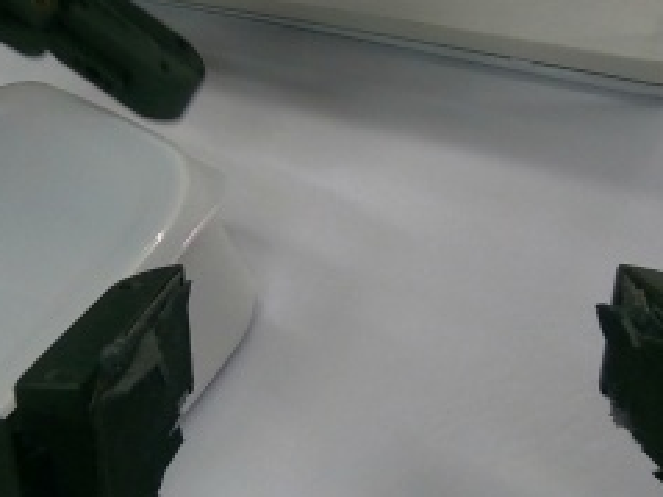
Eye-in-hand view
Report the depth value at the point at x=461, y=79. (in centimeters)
24.9 centimeters.
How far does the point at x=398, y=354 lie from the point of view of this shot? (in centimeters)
18.6 centimeters.
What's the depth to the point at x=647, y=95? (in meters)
0.216 meters.
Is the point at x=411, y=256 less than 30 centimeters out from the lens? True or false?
True.
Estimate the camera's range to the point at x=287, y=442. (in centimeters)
17.9 centimeters.
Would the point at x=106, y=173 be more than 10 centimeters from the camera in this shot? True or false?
True.
